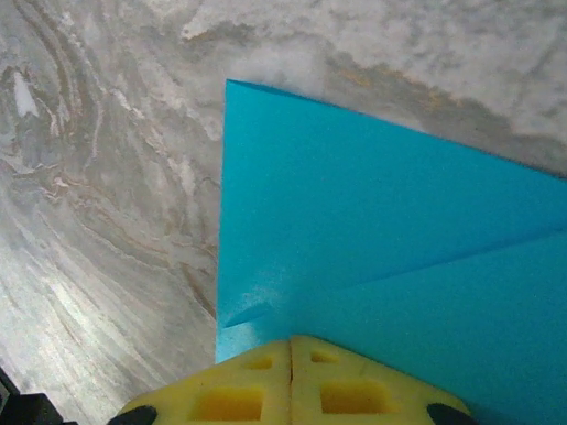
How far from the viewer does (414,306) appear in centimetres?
6.9

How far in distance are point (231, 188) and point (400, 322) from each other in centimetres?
4.3

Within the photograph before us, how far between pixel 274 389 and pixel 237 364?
0.012m

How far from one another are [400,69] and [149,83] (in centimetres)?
6.8

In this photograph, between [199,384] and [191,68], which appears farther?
[191,68]

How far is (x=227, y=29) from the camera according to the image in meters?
0.082

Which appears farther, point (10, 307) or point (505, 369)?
point (10, 307)

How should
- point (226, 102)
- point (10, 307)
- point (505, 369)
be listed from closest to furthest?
1. point (505, 369)
2. point (226, 102)
3. point (10, 307)

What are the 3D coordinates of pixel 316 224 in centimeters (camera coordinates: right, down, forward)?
(0.6, 0.2, 7.9)

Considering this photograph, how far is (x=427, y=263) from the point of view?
0.216 feet

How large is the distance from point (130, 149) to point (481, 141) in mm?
95

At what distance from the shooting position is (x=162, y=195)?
0.383 feet

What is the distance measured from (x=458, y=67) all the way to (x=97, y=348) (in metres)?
0.188

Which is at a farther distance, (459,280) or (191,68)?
(191,68)

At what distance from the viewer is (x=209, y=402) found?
7.2cm

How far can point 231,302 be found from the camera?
0.103m

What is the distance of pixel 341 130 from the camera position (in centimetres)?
7.0

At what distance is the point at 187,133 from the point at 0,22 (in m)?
0.118

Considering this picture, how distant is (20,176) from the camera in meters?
0.197

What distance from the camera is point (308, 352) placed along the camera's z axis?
0.273 ft

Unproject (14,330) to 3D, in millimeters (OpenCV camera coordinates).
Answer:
(-188, 83, 303)

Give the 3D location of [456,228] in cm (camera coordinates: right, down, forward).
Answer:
(2.5, 0.2, 6.1)

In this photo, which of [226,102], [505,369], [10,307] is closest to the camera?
[505,369]
